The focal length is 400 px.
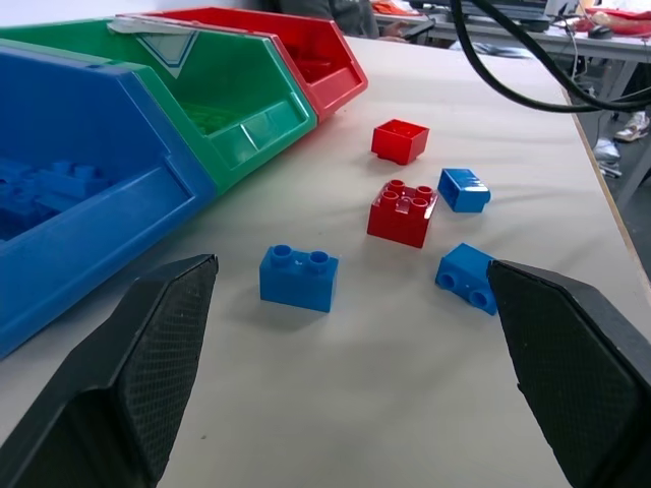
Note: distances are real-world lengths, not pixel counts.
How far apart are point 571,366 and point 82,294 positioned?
14.9 cm

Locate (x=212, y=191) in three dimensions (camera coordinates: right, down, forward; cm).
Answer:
(-5.4, -2.6, 19.3)

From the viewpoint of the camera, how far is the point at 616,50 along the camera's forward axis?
116.8 cm

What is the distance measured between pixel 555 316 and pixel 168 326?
71 mm

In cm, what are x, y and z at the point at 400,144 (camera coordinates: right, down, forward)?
(5.6, -7.6, 29.8)

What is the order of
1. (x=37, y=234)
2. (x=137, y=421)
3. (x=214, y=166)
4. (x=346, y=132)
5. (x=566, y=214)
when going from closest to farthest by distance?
(x=137, y=421), (x=37, y=234), (x=214, y=166), (x=566, y=214), (x=346, y=132)

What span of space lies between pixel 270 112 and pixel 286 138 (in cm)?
2.0

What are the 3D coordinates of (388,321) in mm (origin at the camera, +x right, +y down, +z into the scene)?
(27, 33, 174)

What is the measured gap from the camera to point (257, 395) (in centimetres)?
14.0

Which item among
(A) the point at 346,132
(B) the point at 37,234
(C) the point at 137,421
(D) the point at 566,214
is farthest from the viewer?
(A) the point at 346,132

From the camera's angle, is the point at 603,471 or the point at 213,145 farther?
the point at 213,145

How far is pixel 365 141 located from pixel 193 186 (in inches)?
7.53

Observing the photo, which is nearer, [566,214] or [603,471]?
[603,471]

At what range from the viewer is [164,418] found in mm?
69

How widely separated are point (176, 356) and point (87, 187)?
15.9cm

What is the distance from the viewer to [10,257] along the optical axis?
12.5cm

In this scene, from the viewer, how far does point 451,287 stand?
0.612 ft

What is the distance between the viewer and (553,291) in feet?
0.25

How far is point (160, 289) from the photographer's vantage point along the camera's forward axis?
7.3 cm

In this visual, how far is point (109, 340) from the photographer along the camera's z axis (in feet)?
0.20

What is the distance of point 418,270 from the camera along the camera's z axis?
20.3cm

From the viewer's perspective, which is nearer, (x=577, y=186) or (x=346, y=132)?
(x=577, y=186)

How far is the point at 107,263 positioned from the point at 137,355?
0.332 feet
